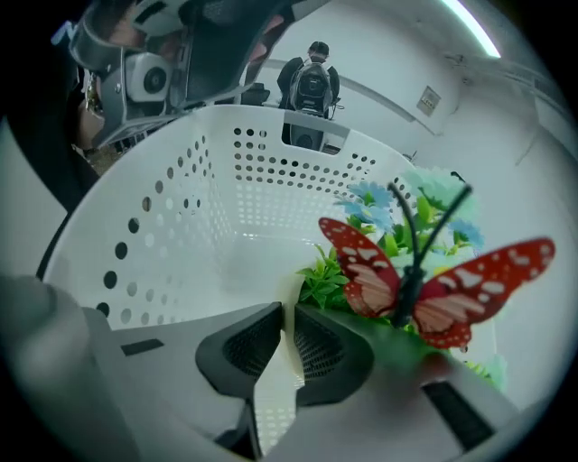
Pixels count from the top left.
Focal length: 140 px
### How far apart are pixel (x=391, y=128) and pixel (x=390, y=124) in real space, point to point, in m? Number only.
0.09

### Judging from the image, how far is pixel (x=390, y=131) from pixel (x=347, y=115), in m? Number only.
1.03

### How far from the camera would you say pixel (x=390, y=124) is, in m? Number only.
1.99

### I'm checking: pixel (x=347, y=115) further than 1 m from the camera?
yes

